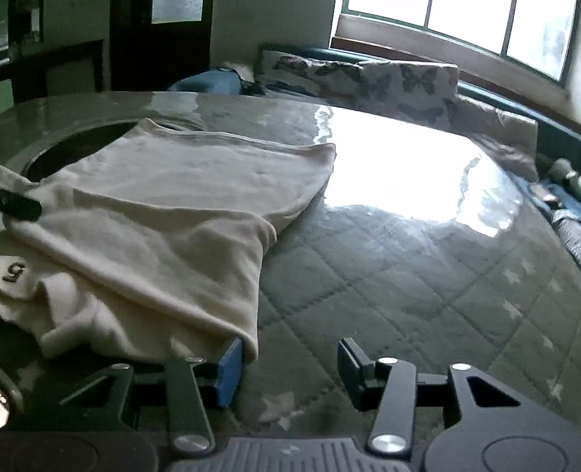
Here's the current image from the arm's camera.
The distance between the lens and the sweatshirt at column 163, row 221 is 239 mm.
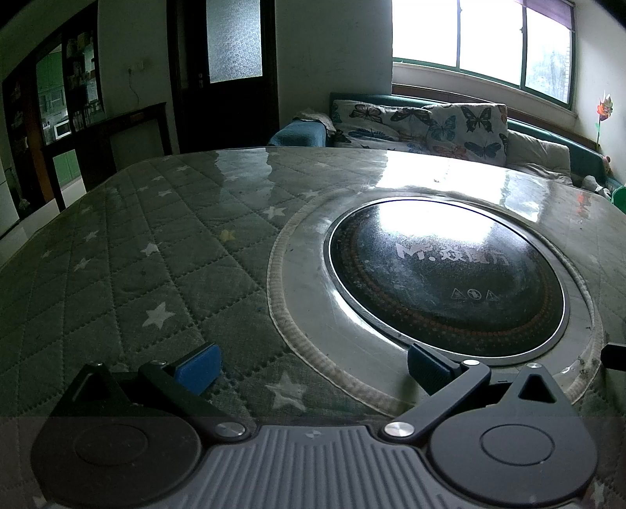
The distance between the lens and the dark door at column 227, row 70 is 1952 mm.
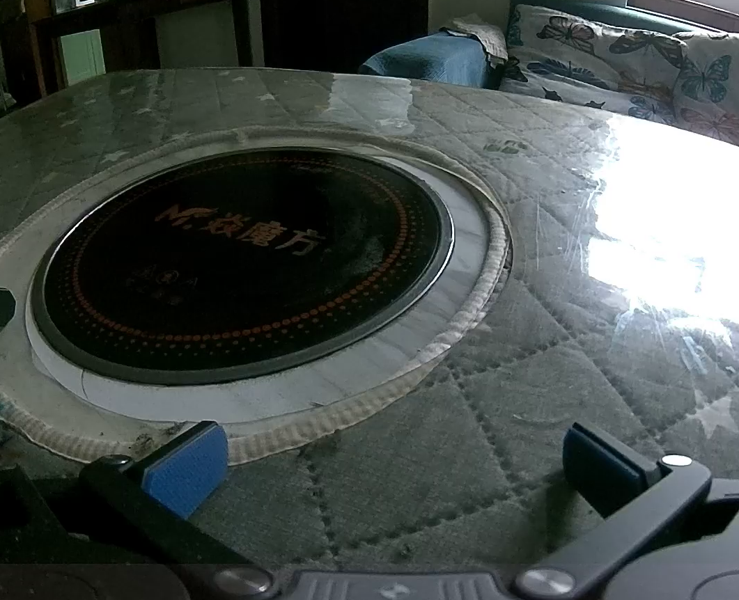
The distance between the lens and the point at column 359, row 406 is 170 mm.
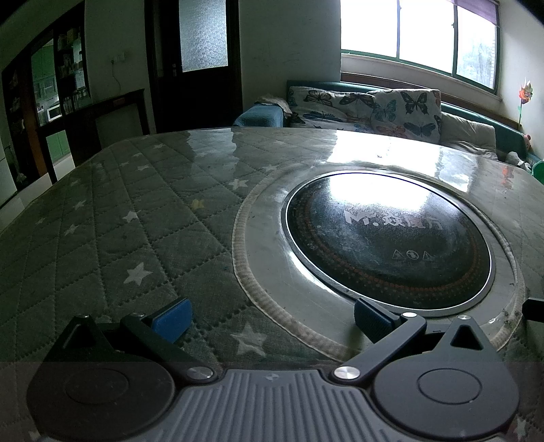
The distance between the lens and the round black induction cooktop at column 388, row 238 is 225 mm.
